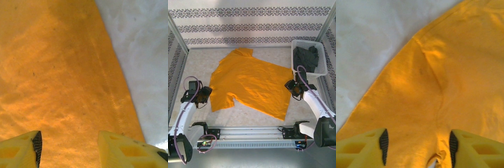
How far must I translate sideways so my jaws align with the stitched hem near column 114, row 94?
1) 5.3 centimetres right 2) 5.3 centimetres left
1) 5.3 centimetres right

depth from camera for the stitched hem near column 114, row 94
1) 16.1 centimetres 2) 9.7 centimetres
1) 16.1 centimetres

